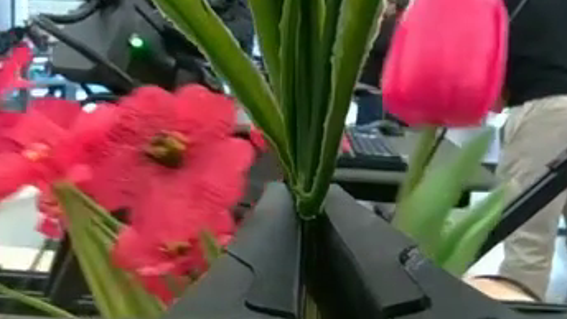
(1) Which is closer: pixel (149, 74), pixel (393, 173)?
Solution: Pixel (149, 74)
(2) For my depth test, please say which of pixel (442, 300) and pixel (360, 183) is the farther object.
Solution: Pixel (360, 183)
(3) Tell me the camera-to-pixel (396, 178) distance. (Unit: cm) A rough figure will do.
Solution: 114 centimeters
